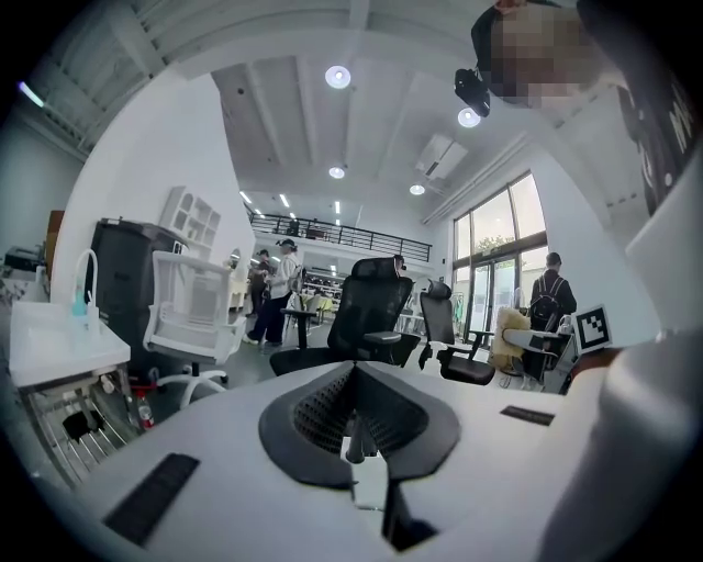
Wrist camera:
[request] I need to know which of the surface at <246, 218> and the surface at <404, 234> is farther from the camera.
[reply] The surface at <404, 234>.
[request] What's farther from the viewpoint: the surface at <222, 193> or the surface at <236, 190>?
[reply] The surface at <236, 190>.
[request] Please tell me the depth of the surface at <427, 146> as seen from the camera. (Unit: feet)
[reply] 11.2 ft.
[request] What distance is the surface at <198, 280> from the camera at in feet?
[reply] 2.1 ft.
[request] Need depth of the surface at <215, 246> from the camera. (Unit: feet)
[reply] 8.1 ft.
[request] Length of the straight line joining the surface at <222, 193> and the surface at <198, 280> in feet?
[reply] 9.2 ft.
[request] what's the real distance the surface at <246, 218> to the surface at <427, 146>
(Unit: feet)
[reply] 16.2 ft.
